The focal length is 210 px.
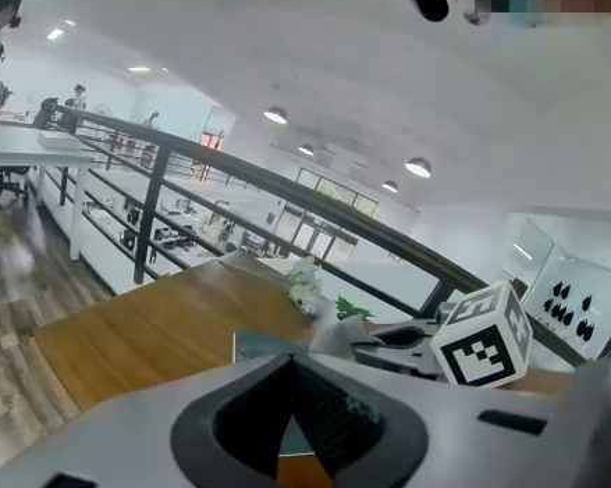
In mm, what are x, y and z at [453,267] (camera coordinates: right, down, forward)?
(534, 80, 683)

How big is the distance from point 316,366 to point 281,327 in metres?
0.367

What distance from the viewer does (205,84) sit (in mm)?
3486

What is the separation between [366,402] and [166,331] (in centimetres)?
33.6

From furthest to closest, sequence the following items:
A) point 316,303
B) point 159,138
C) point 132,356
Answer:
point 159,138
point 316,303
point 132,356

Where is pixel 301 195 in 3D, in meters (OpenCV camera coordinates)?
(-0.014, -0.178, 0.757)

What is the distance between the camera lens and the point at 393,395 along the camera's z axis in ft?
0.218

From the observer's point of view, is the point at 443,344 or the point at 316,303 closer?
the point at 443,344

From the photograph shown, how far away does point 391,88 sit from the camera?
318.3 cm

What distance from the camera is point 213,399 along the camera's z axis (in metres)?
0.059

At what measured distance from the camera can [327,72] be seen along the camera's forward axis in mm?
3401

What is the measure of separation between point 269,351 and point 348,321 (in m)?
0.158

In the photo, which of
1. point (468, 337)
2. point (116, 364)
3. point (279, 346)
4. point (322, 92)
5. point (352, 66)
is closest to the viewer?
point (468, 337)

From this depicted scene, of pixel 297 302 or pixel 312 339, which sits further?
pixel 297 302

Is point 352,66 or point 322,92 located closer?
point 352,66

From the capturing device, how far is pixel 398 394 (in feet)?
0.216

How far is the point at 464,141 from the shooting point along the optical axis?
3454 mm

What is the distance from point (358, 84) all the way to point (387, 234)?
4074 millimetres

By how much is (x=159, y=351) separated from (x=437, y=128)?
16.293ft

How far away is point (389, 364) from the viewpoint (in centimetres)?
21.1

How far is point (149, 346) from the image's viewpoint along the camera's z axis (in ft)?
0.778

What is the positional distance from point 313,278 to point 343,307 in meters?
0.108

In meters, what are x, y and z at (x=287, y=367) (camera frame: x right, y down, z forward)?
(-0.008, 0.061, 0.093)
